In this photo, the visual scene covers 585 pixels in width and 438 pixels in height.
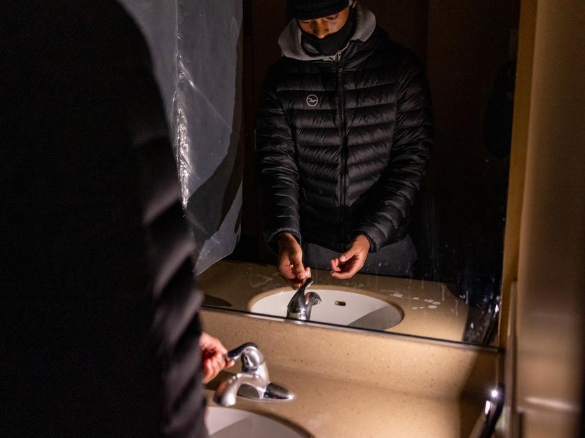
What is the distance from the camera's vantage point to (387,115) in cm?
86

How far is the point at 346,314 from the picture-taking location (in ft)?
3.30

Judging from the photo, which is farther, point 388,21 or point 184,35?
point 184,35

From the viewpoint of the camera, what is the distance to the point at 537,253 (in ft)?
1.74

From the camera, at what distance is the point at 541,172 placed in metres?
0.55

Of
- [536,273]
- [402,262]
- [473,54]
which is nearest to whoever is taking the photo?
[536,273]

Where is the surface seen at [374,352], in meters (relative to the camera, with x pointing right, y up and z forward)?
(0.17, -0.27, 1.00)

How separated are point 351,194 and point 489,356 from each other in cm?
42

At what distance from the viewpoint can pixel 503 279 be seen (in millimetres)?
900

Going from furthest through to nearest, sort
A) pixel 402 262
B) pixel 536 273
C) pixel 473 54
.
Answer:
pixel 402 262
pixel 473 54
pixel 536 273

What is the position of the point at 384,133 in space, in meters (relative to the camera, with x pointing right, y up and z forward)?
(0.17, 0.15, 0.87)

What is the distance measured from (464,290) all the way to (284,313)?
1.24ft

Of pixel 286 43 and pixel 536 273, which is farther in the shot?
pixel 286 43

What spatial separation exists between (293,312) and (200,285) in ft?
0.73

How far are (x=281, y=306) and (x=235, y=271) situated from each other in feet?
0.41

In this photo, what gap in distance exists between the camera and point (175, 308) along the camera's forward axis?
1.21 ft

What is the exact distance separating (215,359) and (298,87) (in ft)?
1.68

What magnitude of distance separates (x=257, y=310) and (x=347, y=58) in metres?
0.56

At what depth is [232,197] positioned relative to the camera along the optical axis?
98cm

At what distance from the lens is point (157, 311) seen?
348 millimetres

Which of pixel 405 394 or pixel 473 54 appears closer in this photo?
pixel 473 54

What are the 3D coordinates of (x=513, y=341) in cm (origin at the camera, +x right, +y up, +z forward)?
(38, -21, 83)

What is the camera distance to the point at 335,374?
1037 millimetres
